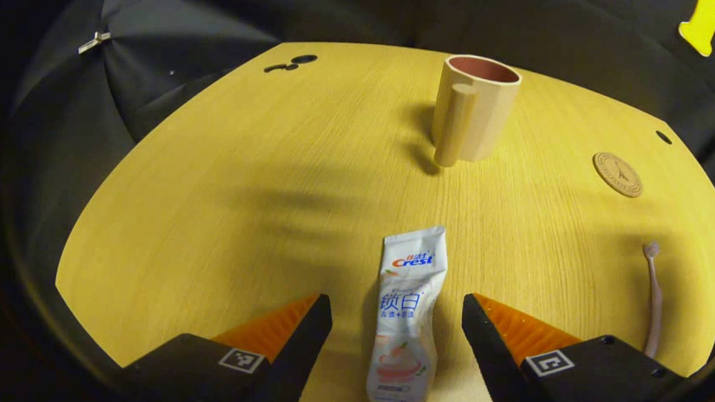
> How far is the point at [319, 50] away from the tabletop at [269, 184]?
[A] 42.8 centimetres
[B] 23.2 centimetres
[A]
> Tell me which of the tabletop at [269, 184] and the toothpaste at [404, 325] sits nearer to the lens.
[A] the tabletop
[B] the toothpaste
[B]
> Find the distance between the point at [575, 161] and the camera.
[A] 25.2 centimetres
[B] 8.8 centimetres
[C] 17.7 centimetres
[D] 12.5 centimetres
[A]
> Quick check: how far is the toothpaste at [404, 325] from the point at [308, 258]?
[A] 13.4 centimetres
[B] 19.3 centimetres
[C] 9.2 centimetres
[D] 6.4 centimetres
[C]
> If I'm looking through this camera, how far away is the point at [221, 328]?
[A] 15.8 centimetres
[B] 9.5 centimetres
[A]
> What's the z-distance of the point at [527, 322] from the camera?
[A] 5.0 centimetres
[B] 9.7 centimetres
[B]
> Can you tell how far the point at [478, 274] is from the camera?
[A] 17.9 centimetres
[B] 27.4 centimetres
[A]
